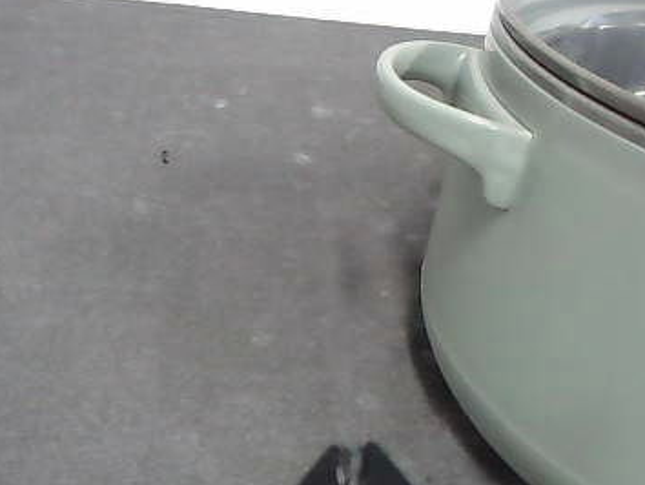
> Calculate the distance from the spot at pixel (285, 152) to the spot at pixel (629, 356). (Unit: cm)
~31.0 centimeters
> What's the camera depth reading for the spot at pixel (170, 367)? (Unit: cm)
~31.7 centimeters
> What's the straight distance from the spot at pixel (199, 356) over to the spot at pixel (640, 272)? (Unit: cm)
~17.9 centimeters
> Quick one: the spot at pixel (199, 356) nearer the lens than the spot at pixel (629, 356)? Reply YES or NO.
NO
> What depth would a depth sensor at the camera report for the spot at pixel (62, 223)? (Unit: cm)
~39.5 centimeters
